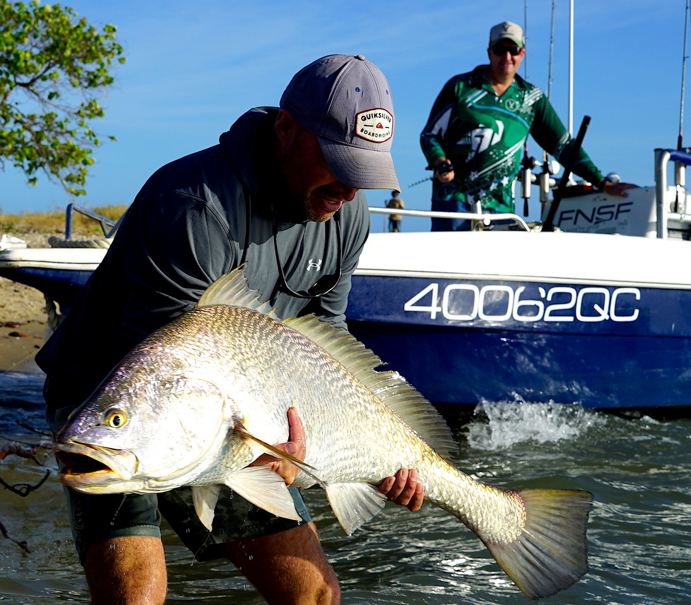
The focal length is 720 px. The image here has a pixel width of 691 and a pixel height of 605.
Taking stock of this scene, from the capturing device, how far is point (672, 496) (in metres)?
4.81

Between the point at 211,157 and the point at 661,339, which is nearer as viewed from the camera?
the point at 211,157

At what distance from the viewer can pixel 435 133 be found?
5.89 m

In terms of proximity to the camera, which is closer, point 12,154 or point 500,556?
point 500,556

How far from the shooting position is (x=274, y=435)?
2.11m

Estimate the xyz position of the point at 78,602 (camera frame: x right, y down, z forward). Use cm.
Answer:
(-120, 136, 326)

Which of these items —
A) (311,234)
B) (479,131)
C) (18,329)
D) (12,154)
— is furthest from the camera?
(12,154)

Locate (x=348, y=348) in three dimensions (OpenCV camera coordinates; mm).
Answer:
(11, 161, 2521)

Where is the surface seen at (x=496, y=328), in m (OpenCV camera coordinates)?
(1.07, 0.18, 5.14)

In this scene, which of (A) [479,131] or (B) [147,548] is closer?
(B) [147,548]

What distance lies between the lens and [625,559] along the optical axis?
3.96 metres

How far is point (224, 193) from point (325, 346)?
630mm

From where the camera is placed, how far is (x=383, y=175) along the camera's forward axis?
253 cm

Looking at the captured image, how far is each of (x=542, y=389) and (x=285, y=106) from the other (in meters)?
3.63

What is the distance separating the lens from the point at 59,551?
3.82m

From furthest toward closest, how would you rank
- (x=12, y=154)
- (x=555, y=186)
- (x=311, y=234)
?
(x=12, y=154), (x=555, y=186), (x=311, y=234)

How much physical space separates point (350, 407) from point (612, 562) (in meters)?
2.34

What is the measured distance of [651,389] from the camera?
5.85 m

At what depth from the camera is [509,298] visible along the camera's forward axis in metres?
5.11

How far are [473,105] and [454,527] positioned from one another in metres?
3.27

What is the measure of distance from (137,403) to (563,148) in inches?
208

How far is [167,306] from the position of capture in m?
2.37

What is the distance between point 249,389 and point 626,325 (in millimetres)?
4127
